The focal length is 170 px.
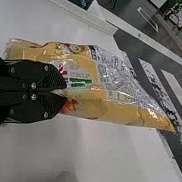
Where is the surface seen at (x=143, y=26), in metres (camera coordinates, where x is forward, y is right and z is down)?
(4.660, 1.553, -1.921)

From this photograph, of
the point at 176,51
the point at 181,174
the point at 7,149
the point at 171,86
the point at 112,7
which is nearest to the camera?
the point at 7,149

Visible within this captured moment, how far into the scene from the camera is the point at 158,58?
3.63m

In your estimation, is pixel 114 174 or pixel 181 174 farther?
pixel 181 174

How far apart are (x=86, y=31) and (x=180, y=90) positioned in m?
3.19

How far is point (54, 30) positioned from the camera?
512mm

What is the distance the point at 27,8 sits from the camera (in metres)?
0.50

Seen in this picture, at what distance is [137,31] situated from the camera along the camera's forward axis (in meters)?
3.91

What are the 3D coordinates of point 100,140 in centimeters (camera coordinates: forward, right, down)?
(35.5, 2.1, 10.7)

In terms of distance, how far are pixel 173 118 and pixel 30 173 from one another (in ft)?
7.94

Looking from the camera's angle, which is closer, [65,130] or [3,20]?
[65,130]

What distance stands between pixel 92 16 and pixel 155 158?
55.9cm

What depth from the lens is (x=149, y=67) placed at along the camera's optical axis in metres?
2.95

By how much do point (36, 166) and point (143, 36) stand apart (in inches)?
167.17

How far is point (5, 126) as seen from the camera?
0.903ft

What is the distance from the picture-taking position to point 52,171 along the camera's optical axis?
0.888ft

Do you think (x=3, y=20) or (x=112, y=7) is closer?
(x=3, y=20)

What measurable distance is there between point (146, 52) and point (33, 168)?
137.55 inches

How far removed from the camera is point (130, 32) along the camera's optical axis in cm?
357.1

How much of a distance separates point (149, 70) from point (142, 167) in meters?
2.71

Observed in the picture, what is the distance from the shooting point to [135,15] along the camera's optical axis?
482.5cm

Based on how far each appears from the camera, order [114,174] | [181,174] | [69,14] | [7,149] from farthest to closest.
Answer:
[181,174] > [69,14] > [114,174] > [7,149]

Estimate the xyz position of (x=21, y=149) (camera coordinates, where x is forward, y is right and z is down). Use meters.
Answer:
(0.267, -0.102, 0.089)
